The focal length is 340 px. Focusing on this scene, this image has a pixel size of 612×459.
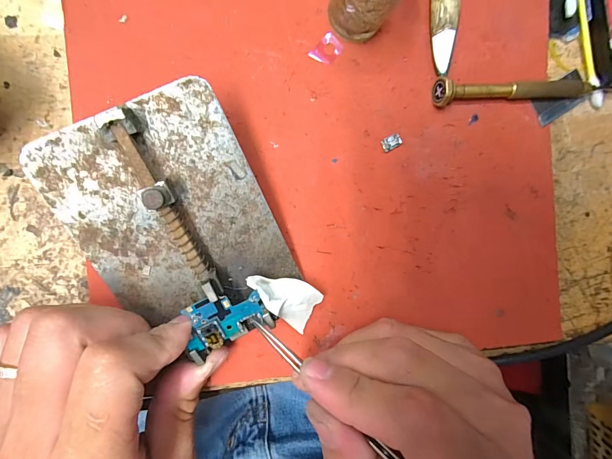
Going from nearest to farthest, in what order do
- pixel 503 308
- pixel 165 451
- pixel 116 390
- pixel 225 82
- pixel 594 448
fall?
pixel 116 390 → pixel 165 451 → pixel 225 82 → pixel 503 308 → pixel 594 448

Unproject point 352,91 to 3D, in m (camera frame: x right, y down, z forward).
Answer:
(0.025, -0.074, 0.184)

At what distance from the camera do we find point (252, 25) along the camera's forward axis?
0.18m

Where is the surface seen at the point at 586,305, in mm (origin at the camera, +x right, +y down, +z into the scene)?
(171, 46, 210)

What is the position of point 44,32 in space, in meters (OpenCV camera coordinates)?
(-0.128, -0.096, 0.168)

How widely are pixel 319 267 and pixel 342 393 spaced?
0.07m

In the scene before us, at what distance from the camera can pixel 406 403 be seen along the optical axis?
0.397 feet

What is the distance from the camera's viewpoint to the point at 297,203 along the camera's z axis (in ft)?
0.60

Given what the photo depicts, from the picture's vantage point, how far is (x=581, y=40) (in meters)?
0.20

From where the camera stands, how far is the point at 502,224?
196 mm

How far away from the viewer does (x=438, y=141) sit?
190 millimetres

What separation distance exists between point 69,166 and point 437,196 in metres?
0.18

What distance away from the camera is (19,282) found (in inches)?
6.74

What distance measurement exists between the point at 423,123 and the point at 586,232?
122mm

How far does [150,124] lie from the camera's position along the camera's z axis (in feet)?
0.46

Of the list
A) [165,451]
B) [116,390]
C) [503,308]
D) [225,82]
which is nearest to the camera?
[116,390]

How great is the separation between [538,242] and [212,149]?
0.19 metres

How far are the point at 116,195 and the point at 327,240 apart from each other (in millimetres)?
102

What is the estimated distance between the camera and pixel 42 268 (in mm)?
172

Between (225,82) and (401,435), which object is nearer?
(401,435)

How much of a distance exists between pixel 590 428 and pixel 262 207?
1.618ft

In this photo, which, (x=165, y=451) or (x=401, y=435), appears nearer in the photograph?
(x=401, y=435)
